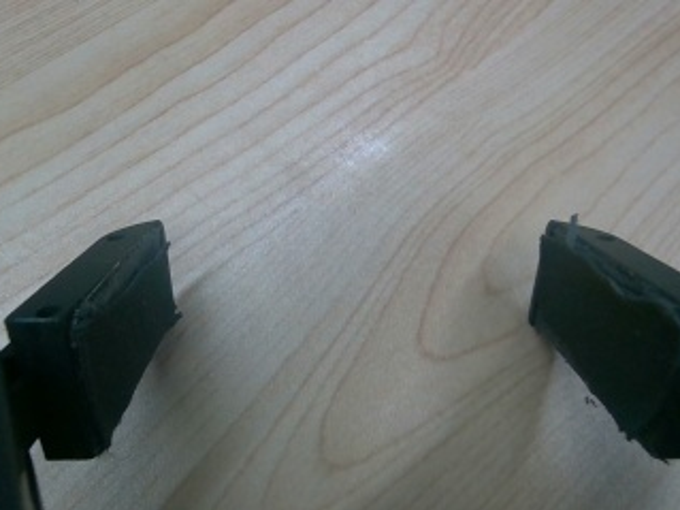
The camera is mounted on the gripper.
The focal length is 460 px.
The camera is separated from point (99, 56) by 134 millimetres.
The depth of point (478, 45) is 140 millimetres.
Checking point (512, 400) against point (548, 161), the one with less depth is point (512, 400).
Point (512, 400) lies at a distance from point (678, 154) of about 84 millimetres.
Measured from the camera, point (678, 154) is 129 millimetres away.
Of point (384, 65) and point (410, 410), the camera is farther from point (384, 65).
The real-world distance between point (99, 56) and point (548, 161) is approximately 132 millimetres.
